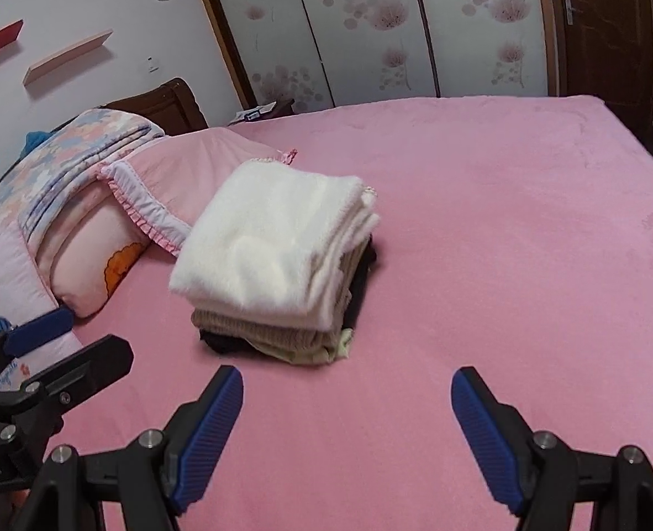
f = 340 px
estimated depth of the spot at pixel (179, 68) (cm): 161
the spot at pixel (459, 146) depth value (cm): 81
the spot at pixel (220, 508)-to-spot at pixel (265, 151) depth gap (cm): 76
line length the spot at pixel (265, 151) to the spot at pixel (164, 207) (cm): 45
